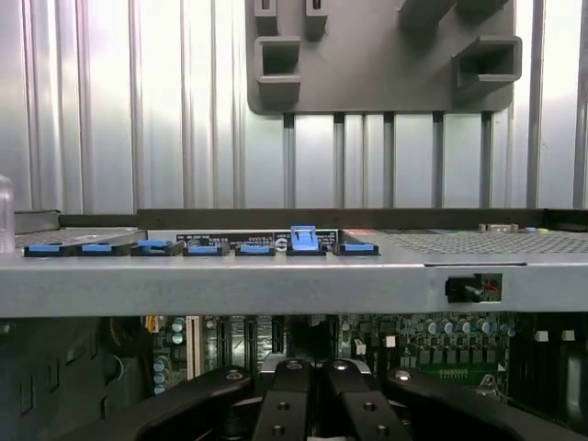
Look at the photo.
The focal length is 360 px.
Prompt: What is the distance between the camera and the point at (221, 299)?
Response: Roughly 4.7 inches

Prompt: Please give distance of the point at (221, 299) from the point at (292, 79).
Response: Roughly 6.8 inches

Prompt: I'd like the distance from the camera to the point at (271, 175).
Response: Roughly 11.3 inches

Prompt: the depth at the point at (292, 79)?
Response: Roughly 9.4 inches

